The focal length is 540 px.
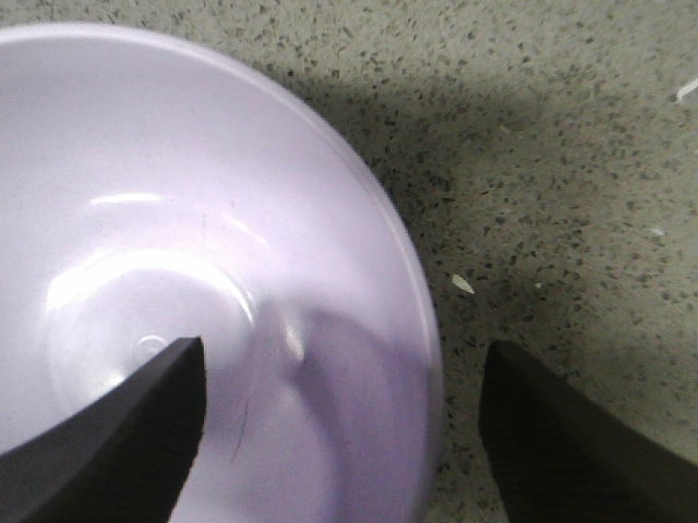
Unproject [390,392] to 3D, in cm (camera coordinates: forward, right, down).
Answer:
(12.0, 0.9, 3.3)

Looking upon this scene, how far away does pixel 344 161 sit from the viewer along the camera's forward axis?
0.111 meters

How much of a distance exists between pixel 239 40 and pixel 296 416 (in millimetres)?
113

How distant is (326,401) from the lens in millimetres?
141

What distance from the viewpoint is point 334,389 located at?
13.9cm

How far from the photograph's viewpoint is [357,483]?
127mm

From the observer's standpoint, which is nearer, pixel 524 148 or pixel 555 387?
pixel 555 387

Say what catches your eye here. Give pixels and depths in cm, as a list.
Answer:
- bowl [165,218]: 15.0 cm

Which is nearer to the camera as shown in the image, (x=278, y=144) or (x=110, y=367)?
(x=278, y=144)

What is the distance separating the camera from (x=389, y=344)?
12.0 centimetres

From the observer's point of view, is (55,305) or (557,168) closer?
(55,305)

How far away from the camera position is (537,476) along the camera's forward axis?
0.086 m

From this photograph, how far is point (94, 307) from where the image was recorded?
0.492 feet

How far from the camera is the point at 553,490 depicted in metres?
0.080

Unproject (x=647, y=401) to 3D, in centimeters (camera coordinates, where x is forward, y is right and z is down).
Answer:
(16.6, 9.1, 4.8)

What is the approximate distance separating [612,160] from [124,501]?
0.164 metres

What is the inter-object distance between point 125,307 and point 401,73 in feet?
0.357

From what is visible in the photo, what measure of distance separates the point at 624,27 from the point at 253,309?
0.494 ft
